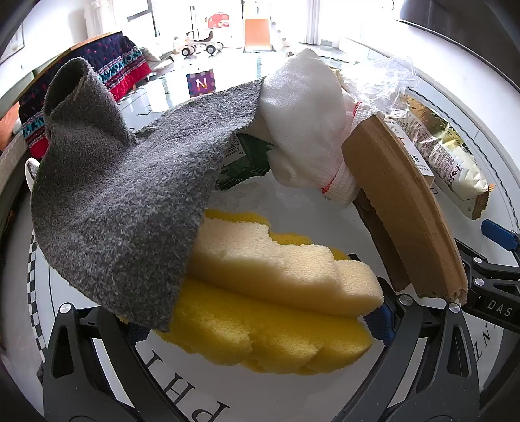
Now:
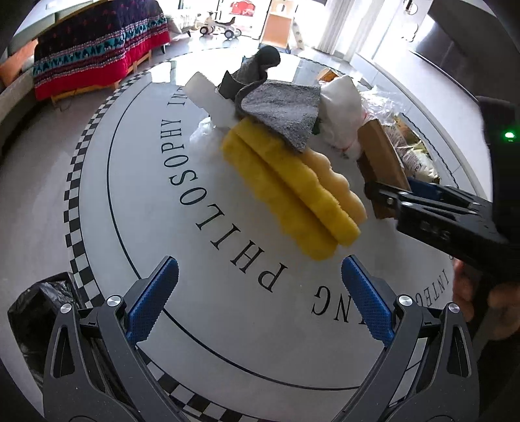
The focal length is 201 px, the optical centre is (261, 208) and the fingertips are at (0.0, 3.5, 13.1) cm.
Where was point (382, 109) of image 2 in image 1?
[383, 90]
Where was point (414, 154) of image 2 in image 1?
[446, 151]
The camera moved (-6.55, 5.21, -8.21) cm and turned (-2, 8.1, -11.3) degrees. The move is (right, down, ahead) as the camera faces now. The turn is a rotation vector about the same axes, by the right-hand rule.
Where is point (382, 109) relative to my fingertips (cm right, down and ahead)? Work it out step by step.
In image 1: (383, 90)
Lens distortion: too large to triangulate
Estimated depth ≈ 21.3 cm
Right of the camera ≈ 16.6 cm
Down from the camera ≈ -13.4 cm
From the fingertips = (right, down, depth) - fingertips = (16.6, -13.4, 21.3) - (0.0, 3.5, 13.1) = (16.6, -16.9, 8.2) cm
Between the fingers? no
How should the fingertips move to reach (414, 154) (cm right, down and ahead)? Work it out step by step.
In image 1: (446, 151)
Lens distortion: too large to triangulate
Estimated depth ≈ 22.0 cm
Right of the camera ≈ 22.1 cm
Down from the camera ≈ -7.7 cm
From the fingertips = (right, down, depth) - fingertips = (22.1, -7.7, 22.0) - (0.0, 3.5, 13.1) = (22.1, -11.2, 8.9) cm
Between the fingers? no
